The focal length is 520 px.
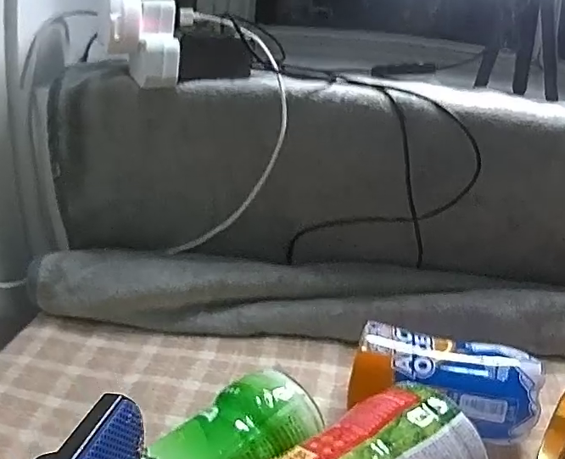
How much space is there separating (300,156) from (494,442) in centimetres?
25.5

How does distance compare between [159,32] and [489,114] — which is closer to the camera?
[489,114]

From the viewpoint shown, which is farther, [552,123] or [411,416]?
[552,123]

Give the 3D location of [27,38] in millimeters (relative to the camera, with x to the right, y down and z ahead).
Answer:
(-252, -183, 440)

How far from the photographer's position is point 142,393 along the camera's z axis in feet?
1.160

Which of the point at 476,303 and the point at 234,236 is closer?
the point at 476,303

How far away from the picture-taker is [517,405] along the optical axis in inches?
10.95

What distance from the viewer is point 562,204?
1.259 feet

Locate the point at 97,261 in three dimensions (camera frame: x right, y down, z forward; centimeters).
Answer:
(-16.2, 2.7, 43.4)

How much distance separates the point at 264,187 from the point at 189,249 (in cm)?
9.2

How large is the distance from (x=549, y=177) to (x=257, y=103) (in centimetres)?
24.0

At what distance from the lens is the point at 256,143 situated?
412 millimetres

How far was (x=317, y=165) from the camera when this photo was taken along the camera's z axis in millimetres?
409

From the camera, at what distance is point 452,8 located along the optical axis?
104.4cm

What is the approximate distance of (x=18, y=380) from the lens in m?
0.356

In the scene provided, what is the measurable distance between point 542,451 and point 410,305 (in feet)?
0.509

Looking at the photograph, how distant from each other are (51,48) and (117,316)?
10.89 inches

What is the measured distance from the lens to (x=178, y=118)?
416 millimetres

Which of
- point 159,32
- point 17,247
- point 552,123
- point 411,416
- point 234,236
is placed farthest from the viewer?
point 17,247

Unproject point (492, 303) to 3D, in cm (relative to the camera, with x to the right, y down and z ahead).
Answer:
(16.7, 5.9, 39.0)

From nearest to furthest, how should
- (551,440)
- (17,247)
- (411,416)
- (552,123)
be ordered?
(411,416) < (551,440) < (552,123) < (17,247)

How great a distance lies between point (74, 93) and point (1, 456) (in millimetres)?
295

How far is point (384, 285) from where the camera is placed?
1.369 feet
